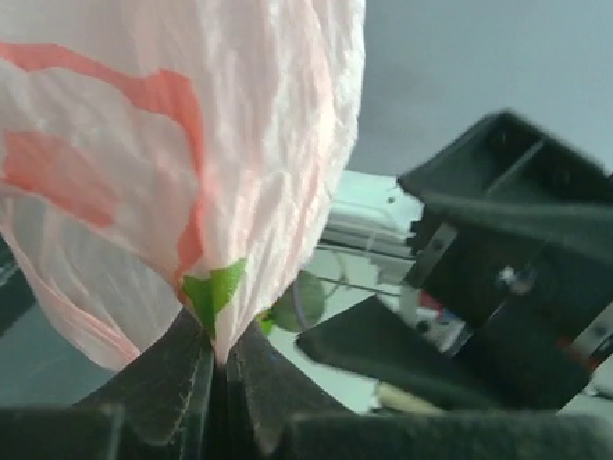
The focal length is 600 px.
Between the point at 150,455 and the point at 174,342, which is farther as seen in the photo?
the point at 174,342

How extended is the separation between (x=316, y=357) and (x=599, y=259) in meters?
0.13

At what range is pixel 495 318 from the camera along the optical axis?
305mm

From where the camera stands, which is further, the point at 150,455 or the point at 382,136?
the point at 382,136

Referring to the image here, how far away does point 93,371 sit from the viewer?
27.18 inches

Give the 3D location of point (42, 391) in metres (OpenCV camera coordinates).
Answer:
(-0.275, 0.168, 0.595)

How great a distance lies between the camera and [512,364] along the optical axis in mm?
301

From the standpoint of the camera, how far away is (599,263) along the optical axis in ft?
0.88

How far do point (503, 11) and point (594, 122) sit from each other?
6.85 inches

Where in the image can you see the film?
(67,92)

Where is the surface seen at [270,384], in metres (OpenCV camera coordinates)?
(-0.005, 0.022, 0.084)

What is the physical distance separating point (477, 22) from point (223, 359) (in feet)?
2.40

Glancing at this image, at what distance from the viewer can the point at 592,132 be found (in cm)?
77.1

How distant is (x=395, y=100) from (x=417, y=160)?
91 millimetres

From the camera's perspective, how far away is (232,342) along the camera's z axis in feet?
0.33

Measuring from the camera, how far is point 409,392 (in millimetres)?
284

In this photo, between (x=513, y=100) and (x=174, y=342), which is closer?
(x=174, y=342)

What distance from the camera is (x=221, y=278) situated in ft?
0.38
